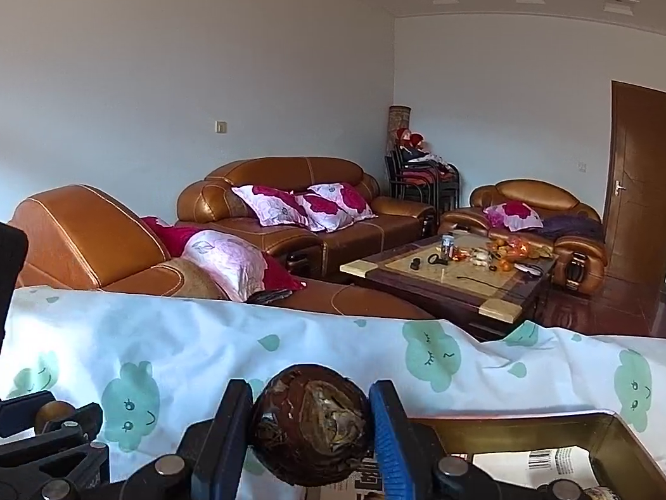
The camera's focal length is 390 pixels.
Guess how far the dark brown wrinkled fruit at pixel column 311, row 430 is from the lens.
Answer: The dark brown wrinkled fruit at pixel column 311, row 430 sits about 10.6 cm away.
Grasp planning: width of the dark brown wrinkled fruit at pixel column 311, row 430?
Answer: About 3.6 cm.
